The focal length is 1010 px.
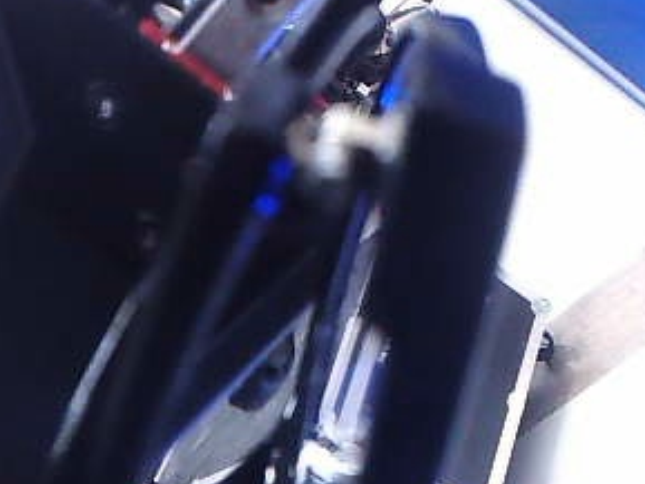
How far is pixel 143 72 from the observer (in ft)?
0.425

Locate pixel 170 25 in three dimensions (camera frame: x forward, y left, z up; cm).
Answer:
(14.6, 2.2, 3.1)

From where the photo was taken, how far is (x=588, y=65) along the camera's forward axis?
0.471 meters

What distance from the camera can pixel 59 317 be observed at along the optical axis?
0.119m

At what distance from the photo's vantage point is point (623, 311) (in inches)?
87.62

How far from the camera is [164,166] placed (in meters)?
0.133

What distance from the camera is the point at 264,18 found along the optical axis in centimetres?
13.7

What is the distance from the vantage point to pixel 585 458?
2023mm

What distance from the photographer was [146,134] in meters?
0.131

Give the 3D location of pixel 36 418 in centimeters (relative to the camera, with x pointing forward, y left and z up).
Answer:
(11.0, 3.0, -1.9)

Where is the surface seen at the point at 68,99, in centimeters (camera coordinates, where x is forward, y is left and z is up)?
(12.7, 3.2, 1.8)

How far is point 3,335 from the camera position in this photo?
0.111 meters
